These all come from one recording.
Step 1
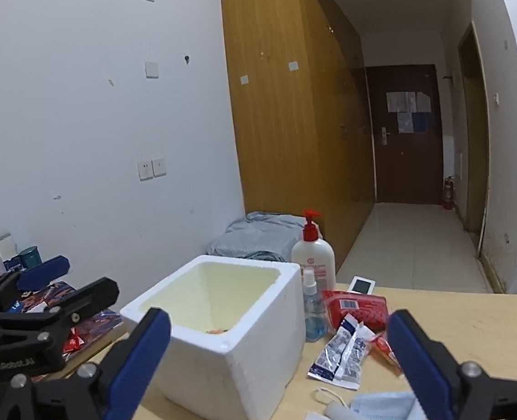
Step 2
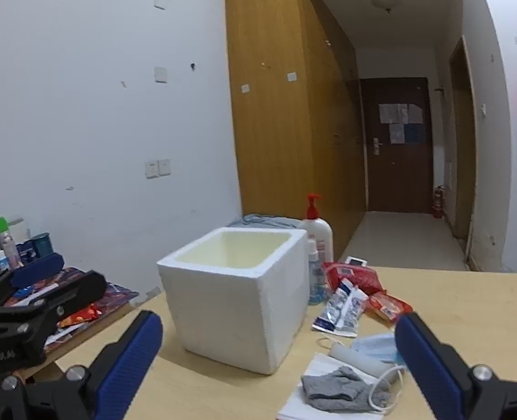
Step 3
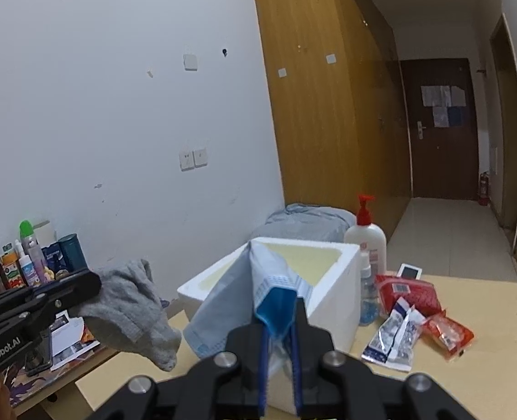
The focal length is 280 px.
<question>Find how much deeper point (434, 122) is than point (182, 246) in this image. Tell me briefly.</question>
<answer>188.1 cm more distance.</answer>
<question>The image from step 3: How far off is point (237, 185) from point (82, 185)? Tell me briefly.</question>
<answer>I'd say 91.0 cm.</answer>
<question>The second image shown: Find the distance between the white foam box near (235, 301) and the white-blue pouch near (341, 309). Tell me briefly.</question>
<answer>Approximately 22.0 cm.</answer>
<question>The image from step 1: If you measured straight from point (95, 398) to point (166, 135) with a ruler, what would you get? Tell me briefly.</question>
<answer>Straight line: 148.7 cm.</answer>
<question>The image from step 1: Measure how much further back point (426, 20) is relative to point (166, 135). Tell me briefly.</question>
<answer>105.5 cm more distance.</answer>
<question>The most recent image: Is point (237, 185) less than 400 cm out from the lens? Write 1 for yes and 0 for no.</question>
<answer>1</answer>
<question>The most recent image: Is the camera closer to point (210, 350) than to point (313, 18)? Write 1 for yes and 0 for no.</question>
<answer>1</answer>
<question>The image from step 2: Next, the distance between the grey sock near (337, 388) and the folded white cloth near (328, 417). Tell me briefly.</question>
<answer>The distance is about 4.3 cm.</answer>
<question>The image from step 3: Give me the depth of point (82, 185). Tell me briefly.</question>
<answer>Roughly 94.1 cm.</answer>
